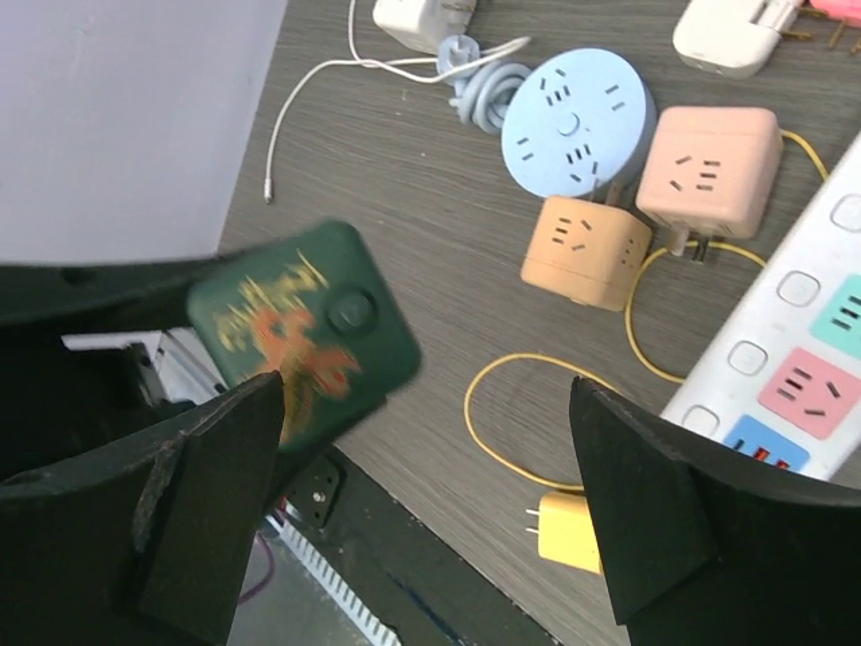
Where along the depth axis is the pink adapter at (713, 162), counting from the camera? A rough figure will do.
27 centimetres
left or right of the jaws: the pink adapter at (713, 162)
right
